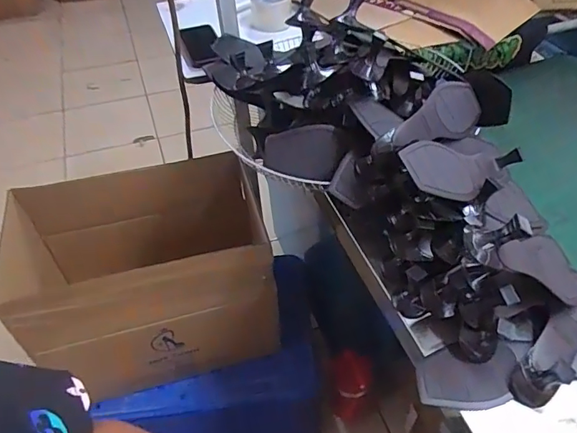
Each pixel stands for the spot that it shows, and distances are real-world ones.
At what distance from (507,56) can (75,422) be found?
1047 millimetres

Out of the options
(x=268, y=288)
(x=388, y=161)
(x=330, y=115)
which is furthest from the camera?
(x=268, y=288)

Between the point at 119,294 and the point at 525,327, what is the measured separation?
62.5cm

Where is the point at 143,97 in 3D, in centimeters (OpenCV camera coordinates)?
(-70.9, -58.5, 236.2)

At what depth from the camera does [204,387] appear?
40.66 inches

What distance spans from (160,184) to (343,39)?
0.543 meters

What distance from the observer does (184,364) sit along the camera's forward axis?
999mm

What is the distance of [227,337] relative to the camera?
976mm

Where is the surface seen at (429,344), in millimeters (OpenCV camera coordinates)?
(160, 145, 523)

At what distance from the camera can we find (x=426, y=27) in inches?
38.89

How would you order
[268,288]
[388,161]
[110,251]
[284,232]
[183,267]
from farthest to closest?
[284,232]
[110,251]
[268,288]
[183,267]
[388,161]

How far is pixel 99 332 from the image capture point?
2.804 feet

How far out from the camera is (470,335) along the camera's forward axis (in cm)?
49.8

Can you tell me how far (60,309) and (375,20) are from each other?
31.84 inches

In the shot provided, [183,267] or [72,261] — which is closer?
[183,267]

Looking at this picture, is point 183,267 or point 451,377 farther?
point 183,267

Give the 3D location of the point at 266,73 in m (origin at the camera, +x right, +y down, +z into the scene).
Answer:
(-0.033, -0.213, 0.703)

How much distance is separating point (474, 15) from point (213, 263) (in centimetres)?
80.9

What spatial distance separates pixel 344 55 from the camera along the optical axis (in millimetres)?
625

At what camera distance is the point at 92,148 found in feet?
7.313

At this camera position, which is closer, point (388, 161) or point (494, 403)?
point (494, 403)

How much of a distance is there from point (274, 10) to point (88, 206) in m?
0.579

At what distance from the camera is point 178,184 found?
103.5 centimetres
